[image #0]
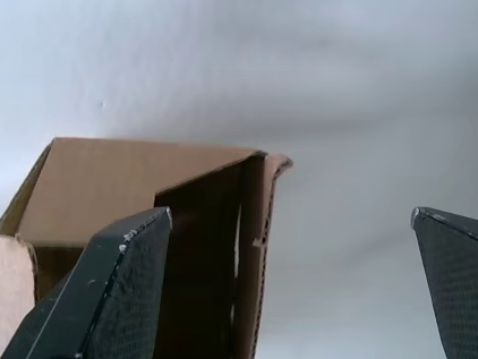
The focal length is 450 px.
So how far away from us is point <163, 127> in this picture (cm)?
19.3

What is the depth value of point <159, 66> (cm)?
19.1

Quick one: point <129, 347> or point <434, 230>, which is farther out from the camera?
point <434, 230>

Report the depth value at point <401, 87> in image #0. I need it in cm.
21.8

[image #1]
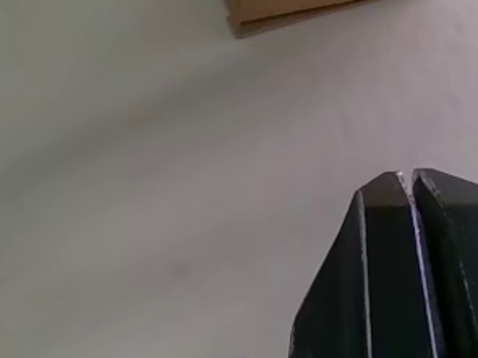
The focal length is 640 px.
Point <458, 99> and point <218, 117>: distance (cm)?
6.1

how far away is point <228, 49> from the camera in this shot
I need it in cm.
16.1

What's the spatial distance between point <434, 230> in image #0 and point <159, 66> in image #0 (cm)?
13.8

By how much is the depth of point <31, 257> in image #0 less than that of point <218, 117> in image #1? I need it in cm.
6.0

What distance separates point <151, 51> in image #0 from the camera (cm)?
19.0

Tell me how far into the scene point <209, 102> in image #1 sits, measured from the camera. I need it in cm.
15.5

